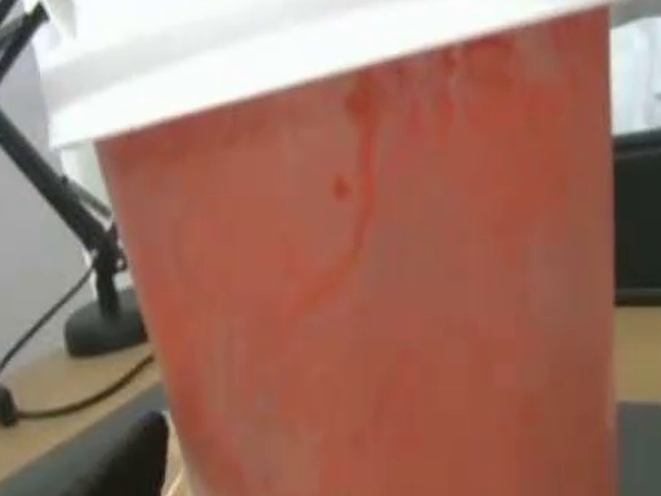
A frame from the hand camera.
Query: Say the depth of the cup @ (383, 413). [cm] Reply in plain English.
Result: In camera coordinates, the cup @ (383, 413) has a depth of 8.5 cm.
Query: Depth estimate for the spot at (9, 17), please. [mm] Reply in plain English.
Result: The spot at (9, 17) lies at roughly 849 mm from the camera.
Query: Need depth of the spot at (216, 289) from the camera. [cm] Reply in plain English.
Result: The spot at (216, 289) lies at roughly 8.8 cm from the camera.
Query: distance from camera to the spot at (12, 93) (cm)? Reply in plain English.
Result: Looking through the camera, the spot at (12, 93) is about 117.7 cm away.
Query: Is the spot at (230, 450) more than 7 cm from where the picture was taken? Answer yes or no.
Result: yes
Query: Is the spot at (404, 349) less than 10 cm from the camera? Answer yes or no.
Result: yes
